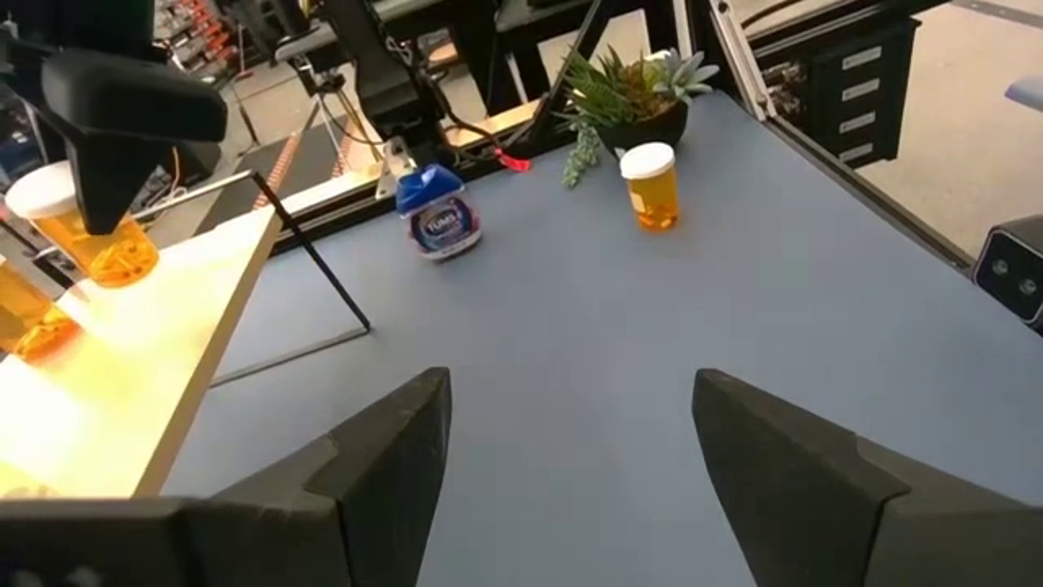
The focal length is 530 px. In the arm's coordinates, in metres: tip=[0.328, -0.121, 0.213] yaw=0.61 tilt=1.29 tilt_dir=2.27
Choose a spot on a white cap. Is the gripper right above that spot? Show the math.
White cap: at (646, 160)
Spot straight below the gripper: below the picture
Gap right in the picture ≈ 0.060 m
Gap up in the picture ≈ 0.352 m
Picture right, in the arm's axes = (cos(yaw), sin(yaw)) = (cos(0.61), sin(0.61)) = (0.820, 0.573)
Picture up, in the arm's axes = (-sin(yaw), cos(yaw)) = (-0.573, 0.820)
Move = gap right * picture right + gap up * picture up = 0.060 * (0.820, 0.573) + 0.352 * (-0.573, 0.820) = (-0.152, 0.323) m
New position = tip + move = (0.328, -0.121) + (-0.152, 0.323) = (0.176, 0.202) m
Length of the move = sqrt((-0.152)^2 + 0.323^2) = 0.357 m
Lined up (within 0.02 m)? 0.357 >= 0.02, so no
